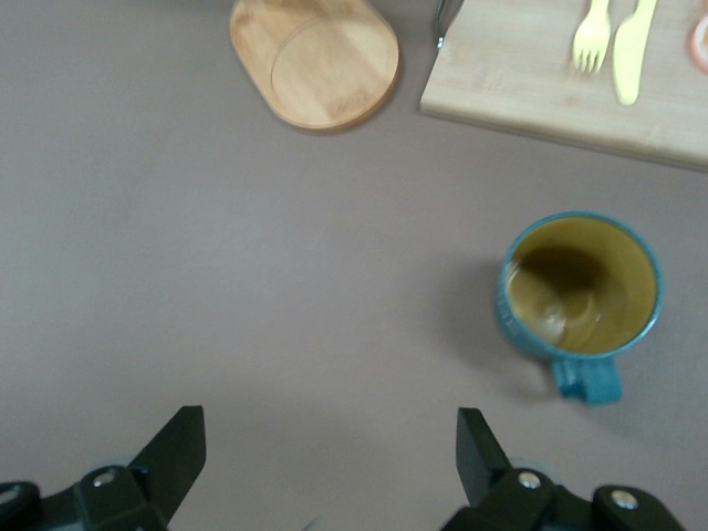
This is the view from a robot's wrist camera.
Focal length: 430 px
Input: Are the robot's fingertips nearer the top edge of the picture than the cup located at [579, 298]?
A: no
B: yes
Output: A: no
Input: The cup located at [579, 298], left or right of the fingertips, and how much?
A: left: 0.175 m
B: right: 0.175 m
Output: B: right: 0.175 m
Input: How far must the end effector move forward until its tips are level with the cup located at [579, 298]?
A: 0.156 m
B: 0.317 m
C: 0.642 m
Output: A: 0.156 m
